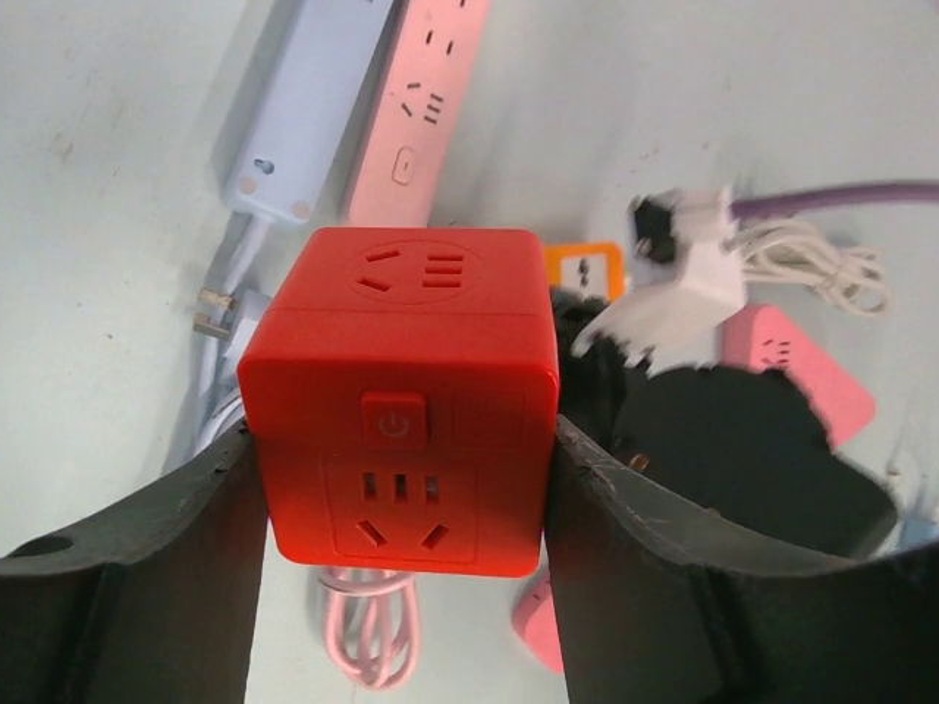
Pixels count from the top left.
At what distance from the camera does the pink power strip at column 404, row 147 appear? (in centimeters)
The z-distance from the camera to the pink power strip at column 404, row 147 is 33.3 centimeters.

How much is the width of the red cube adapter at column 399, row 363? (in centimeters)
Width-wise, the red cube adapter at column 399, row 363 comes in at 5.7 centimeters.

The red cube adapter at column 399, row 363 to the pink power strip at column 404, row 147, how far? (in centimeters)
The 3D distance between the red cube adapter at column 399, row 363 and the pink power strip at column 404, row 147 comes to 24.9 centimeters.

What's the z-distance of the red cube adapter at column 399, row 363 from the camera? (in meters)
Along the camera's viewing axis, the red cube adapter at column 399, row 363 is 0.110 meters out.

